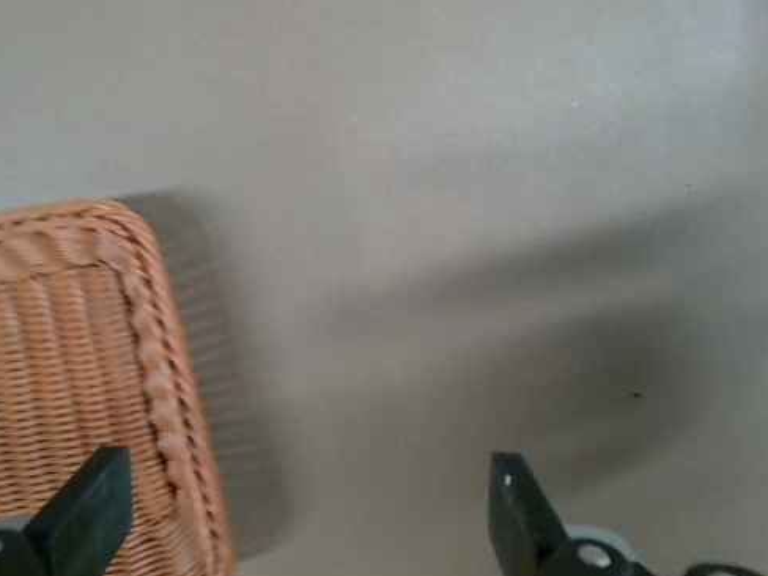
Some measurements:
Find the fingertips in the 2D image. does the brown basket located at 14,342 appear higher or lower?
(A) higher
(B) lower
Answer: (A) higher
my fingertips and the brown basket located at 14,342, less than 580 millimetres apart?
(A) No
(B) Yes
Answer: (B) Yes
